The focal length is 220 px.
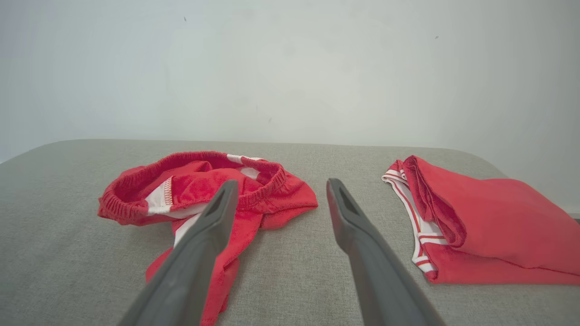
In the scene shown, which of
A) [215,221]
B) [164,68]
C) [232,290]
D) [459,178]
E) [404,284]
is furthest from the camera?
[164,68]

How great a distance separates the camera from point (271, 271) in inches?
8.63

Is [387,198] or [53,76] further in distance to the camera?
[53,76]

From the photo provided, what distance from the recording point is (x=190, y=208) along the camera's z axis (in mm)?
217

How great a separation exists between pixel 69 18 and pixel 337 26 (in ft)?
2.195

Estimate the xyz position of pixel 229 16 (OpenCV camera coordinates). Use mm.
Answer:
(-137, -369, 490)

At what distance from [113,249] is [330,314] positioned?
0.791ft

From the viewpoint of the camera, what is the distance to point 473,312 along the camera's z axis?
0.185 metres

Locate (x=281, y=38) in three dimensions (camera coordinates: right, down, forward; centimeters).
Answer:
(-2.2, -32.5, 50.2)

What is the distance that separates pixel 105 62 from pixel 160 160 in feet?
1.782

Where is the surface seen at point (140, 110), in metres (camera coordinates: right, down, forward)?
(-0.435, -0.202, 0.628)

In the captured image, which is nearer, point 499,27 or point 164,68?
point 499,27

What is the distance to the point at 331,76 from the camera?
1.745 ft

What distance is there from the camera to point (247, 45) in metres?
0.517

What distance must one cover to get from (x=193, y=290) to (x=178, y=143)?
48.4cm

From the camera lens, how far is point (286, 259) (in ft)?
0.749

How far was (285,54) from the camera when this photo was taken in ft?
1.699

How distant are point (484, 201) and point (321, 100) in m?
0.420

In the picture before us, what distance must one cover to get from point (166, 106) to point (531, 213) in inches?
30.21

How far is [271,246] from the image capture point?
24.1 centimetres

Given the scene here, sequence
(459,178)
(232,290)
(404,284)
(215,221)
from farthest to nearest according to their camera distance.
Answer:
(459,178) → (232,290) → (215,221) → (404,284)

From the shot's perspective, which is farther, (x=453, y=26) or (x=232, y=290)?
(x=453, y=26)

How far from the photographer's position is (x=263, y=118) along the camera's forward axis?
0.605 meters
